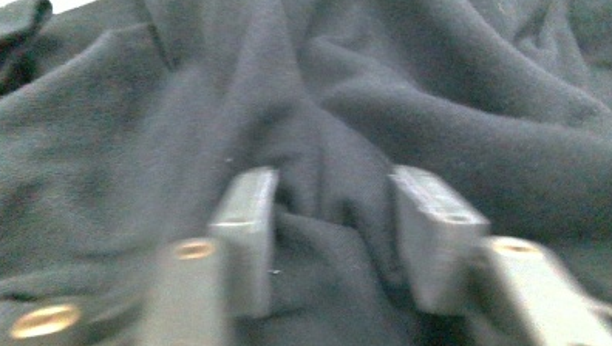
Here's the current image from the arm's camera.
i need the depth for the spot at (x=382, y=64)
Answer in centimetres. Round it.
16 centimetres.
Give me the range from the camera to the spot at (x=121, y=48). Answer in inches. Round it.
Looks like 7 inches.
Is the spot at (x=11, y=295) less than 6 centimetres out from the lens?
No
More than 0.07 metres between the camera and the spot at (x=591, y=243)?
Yes
